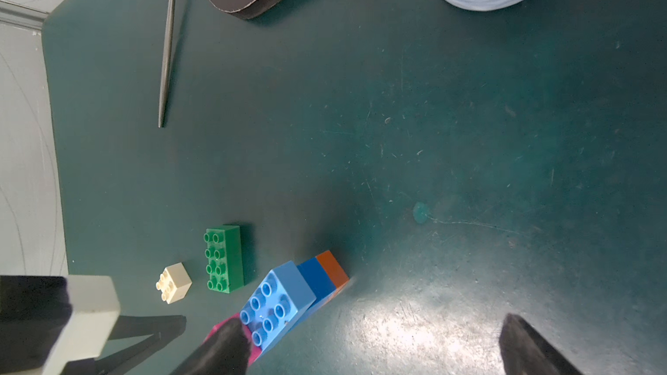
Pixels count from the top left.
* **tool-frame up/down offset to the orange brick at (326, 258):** Down 4 inches.
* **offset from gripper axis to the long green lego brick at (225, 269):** Left 6 inches, down 6 inches.
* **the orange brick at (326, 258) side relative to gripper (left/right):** Left.
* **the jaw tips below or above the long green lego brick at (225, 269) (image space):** Below.
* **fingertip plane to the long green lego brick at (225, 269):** 7 inches.
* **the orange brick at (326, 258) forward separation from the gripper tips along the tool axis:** 5 inches.
